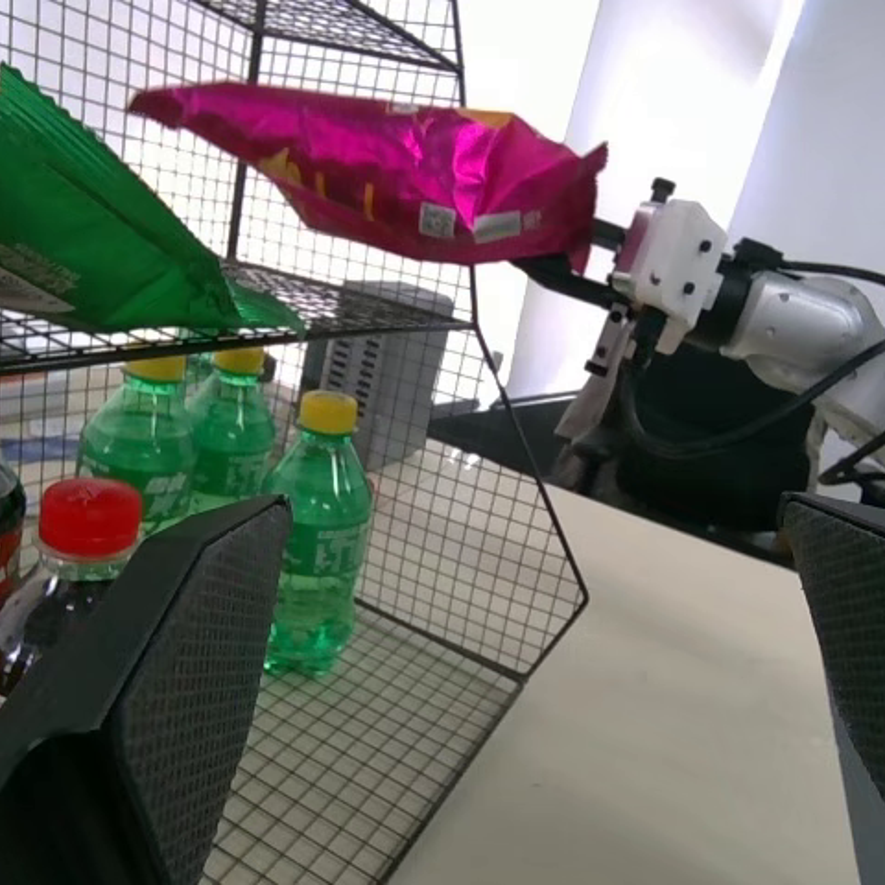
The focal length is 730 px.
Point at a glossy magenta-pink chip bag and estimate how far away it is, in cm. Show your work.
Location: (460, 185)
Opposite edges: (356, 241), (372, 100)
Span in the image = sqrt((372 - 356)**2 + (241 - 100)**2) = 142 px
True span ~ 5.6 cm
Distance from the camera = focal length * true span / span in the image = 730 * 5.6 / 142 = 28.8 cm
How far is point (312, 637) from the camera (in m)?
0.40
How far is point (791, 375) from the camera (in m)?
0.38
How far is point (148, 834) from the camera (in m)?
0.06
